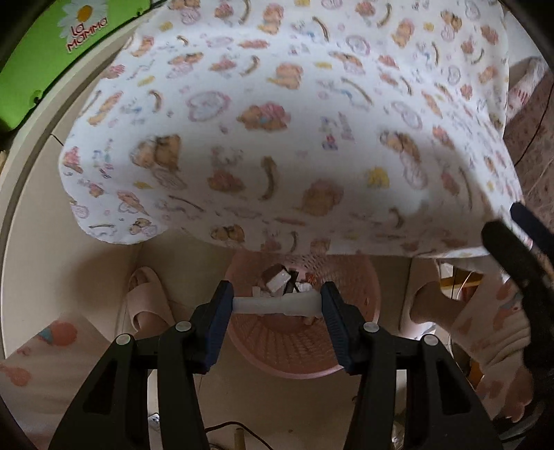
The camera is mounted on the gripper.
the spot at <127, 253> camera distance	43.1cm
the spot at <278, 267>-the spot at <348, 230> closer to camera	The spot at <348, 230>
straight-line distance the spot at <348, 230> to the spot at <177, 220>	16.3cm
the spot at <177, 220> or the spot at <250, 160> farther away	The spot at <177, 220>
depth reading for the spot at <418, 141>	13.1cm
